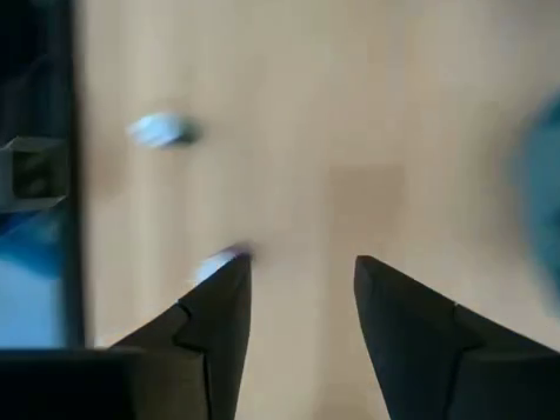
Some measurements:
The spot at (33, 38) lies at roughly 11.0 inches from the camera.
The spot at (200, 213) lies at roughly 10.3 inches from the camera.
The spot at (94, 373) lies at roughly 1.3 inches from the camera.
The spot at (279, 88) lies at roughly 9.2 inches from the camera.
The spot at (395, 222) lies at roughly 8.7 inches from the camera.
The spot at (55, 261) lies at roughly 12.0 inches from the camera.
